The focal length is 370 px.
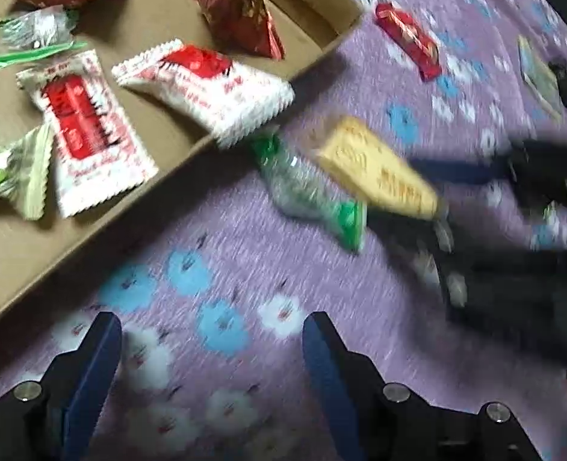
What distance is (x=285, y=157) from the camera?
0.537 ft

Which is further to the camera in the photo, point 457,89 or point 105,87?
point 457,89

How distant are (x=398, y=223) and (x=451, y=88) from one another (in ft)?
0.525

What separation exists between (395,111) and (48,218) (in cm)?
20.0

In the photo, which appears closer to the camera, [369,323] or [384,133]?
[369,323]

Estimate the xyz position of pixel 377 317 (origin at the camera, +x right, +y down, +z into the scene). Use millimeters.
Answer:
(46, 41, 172)

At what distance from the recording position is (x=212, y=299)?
143mm

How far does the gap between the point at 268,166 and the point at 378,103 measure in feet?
0.320

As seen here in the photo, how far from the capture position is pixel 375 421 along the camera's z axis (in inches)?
3.00

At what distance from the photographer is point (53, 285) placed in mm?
118

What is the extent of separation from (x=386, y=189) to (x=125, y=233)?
12.5cm

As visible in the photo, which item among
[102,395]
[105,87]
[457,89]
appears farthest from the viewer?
[457,89]

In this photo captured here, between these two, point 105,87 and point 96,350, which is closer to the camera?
point 96,350

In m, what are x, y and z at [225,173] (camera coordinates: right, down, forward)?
(-0.025, -0.025, 0.160)

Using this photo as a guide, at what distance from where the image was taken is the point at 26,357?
10.6 cm

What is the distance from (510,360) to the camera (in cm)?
20.8

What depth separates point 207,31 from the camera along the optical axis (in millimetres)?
172

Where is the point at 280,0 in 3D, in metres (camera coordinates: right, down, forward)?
(0.004, -0.141, 0.198)

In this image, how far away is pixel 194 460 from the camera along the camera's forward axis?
121 millimetres

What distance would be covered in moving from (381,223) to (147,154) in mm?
113

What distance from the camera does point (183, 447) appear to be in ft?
0.398

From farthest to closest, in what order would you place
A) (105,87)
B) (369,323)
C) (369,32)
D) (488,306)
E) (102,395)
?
(369,32)
(369,323)
(105,87)
(488,306)
(102,395)

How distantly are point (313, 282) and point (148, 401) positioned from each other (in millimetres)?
85
